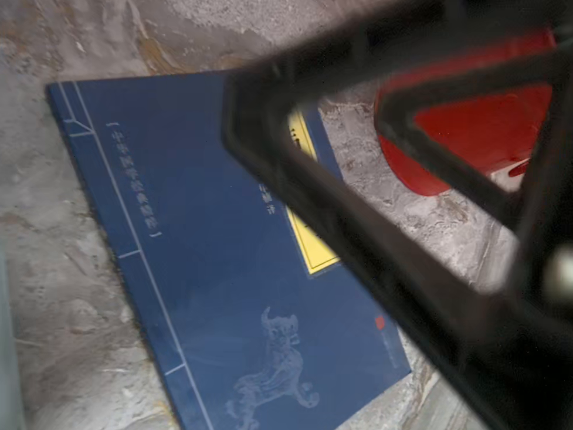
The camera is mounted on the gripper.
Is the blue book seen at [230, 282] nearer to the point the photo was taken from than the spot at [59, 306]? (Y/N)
N.
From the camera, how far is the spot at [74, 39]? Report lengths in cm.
Judging by eye, the spot at [74, 39] is 18.9 centimetres from the camera.
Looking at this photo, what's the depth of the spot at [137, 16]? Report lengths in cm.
The spot at [137, 16] is at a depth of 20.8 centimetres.
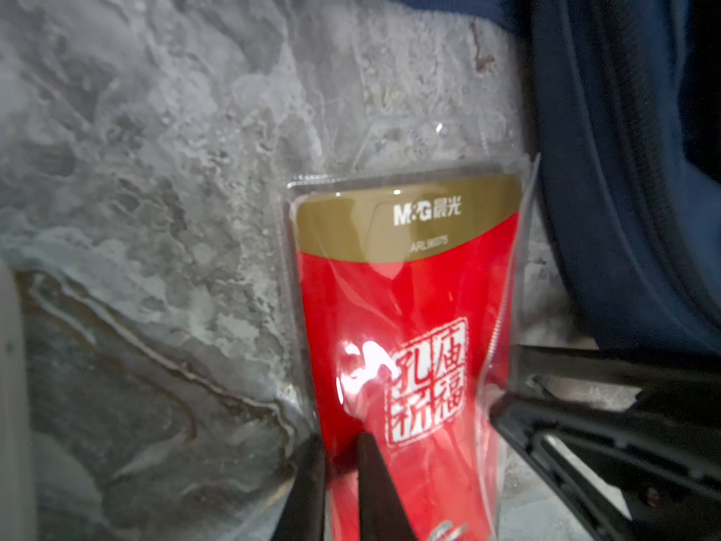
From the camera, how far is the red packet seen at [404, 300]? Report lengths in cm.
Judging by eye, the red packet seen at [404, 300] is 8.9 centimetres from the camera.
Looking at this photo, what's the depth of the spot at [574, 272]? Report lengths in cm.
The spot at [574, 272] is at a depth of 13.0 centimetres.
